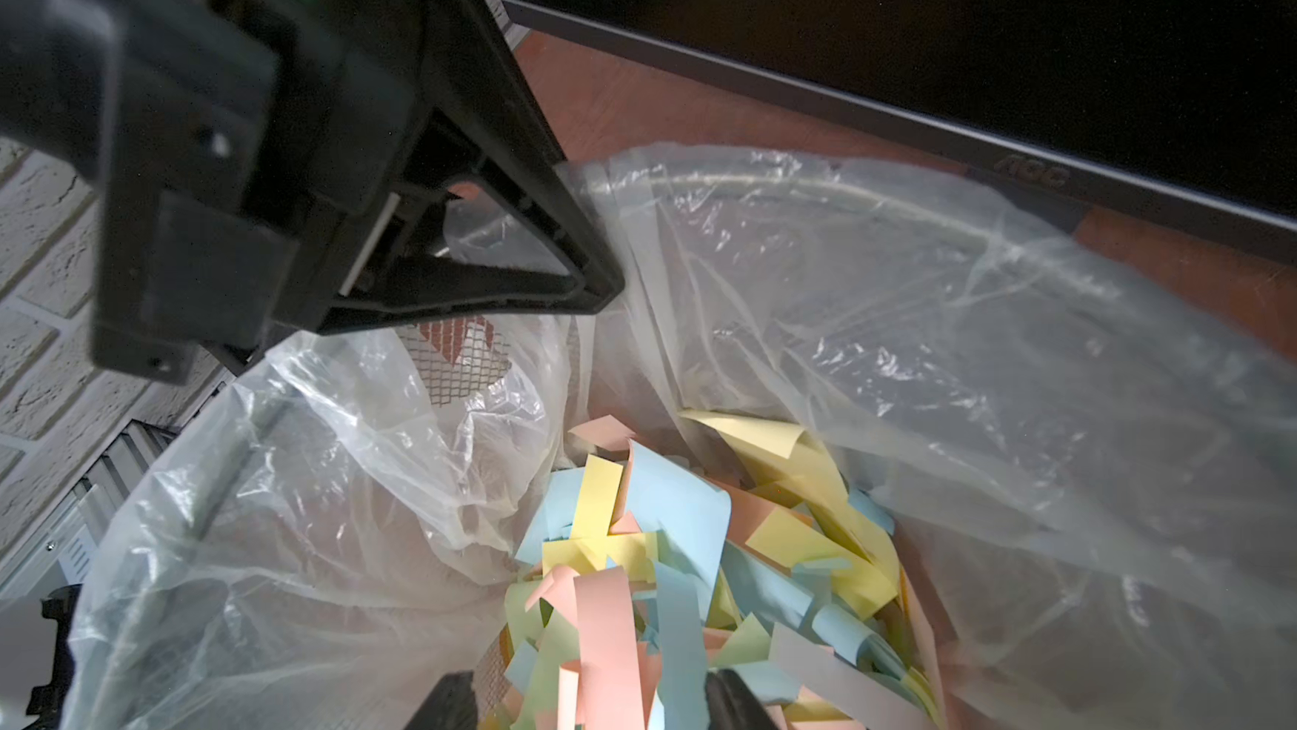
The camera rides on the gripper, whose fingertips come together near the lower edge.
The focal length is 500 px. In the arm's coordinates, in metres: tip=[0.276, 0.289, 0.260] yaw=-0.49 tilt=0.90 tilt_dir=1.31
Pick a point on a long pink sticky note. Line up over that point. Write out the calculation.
Long pink sticky note: at (607, 689)
Spot straight below the gripper: (656, 680)
Error right in the image ≈ -0.016 m
Error up in the image ≈ -0.003 m
Image right, in the arm's axes = (cos(yaw), sin(yaw)) = (cos(-0.49), sin(-0.49)) = (0.882, -0.471)
Image up, in the arm's axes = (-sin(yaw), cos(yaw)) = (0.471, 0.882)
Move = error right · image right + error up · image up = -0.016 · (0.882, -0.471) + (-0.003) · (0.471, 0.882) = (-0.016, 0.005) m
Target = tip + move = (0.276, 0.289) + (-0.016, 0.005) = (0.260, 0.294) m
Length of the move = √((-0.016)² + 0.005²) = 0.017 m
Already lined up (within 0.02 m)? 0.017 < 0.02, so yes
